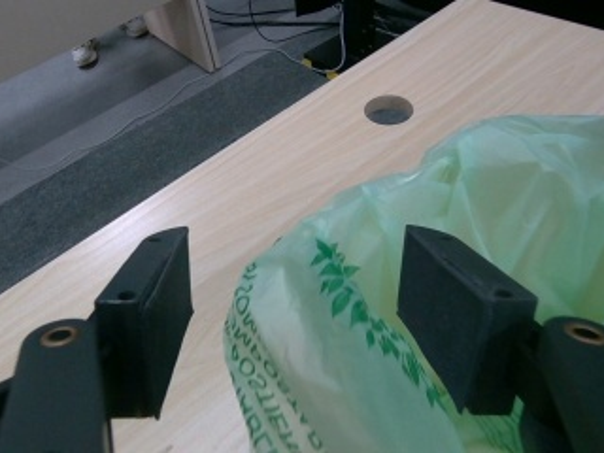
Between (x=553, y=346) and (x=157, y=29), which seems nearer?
(x=553, y=346)

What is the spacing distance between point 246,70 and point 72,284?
1497mm

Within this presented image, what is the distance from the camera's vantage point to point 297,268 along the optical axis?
0.15 metres

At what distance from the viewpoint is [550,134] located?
0.570ft

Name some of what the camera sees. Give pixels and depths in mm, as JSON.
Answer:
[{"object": "bag", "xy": [525, 206], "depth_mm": 175}]

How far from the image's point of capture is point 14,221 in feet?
4.16

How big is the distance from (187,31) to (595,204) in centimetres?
174.1

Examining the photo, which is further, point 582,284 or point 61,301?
point 61,301

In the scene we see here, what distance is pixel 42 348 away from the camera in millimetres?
59

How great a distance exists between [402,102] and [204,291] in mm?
292

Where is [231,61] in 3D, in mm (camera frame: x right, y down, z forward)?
(-303, -702, 1718)

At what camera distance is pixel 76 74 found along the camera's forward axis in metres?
1.81

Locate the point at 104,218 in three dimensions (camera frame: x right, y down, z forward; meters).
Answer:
(-0.627, -0.027, 1.245)

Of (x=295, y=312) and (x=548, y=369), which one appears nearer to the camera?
(x=548, y=369)

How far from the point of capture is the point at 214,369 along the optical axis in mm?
286

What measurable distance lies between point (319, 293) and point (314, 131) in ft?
1.04

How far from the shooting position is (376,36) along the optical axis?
1580 millimetres

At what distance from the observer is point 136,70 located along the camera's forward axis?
5.796 feet
